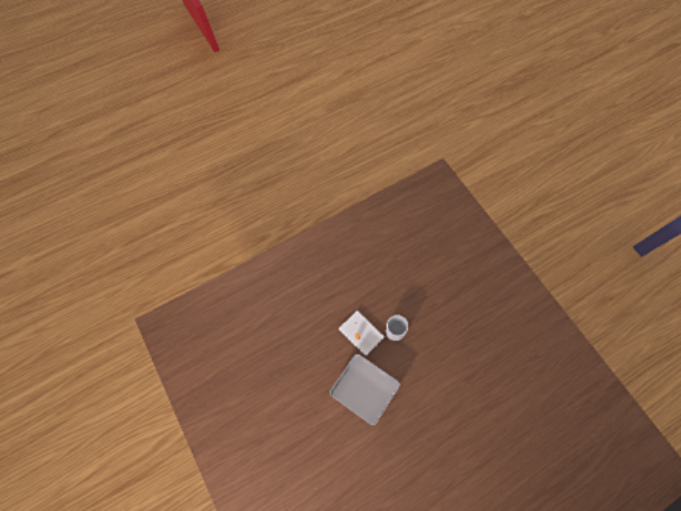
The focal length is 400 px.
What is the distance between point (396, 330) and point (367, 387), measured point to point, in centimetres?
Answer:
approximately 17.3cm
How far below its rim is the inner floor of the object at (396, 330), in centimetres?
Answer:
approximately 6.6cm
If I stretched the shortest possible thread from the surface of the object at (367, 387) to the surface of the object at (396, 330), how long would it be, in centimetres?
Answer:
approximately 8.9cm
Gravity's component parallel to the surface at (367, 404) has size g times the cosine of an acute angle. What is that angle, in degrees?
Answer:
approximately 90 degrees
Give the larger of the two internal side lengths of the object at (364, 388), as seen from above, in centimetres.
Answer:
approximately 13.4cm
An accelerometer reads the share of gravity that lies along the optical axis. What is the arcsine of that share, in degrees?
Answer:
approximately 67 degrees
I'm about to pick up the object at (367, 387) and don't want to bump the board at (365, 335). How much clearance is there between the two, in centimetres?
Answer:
approximately 1.4cm
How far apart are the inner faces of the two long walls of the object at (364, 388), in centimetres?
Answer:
approximately 11.9cm
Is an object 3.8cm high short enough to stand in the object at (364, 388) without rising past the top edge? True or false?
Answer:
true
